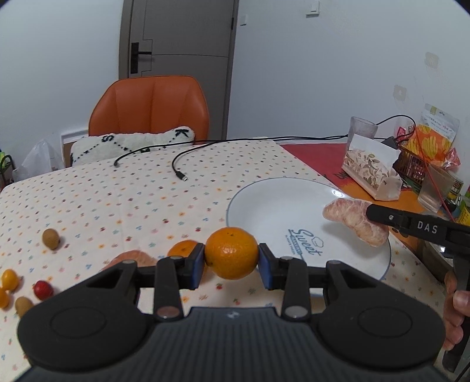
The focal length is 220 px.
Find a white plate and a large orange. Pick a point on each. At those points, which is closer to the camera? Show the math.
White plate: pixel (279, 211), depth: about 30.0 cm
Large orange: pixel (231, 252), depth: about 13.0 cm
Comparison: 13.0 < 30.0
Closer: large orange
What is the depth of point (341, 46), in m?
0.718
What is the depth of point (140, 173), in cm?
38.1
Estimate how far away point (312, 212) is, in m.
0.304
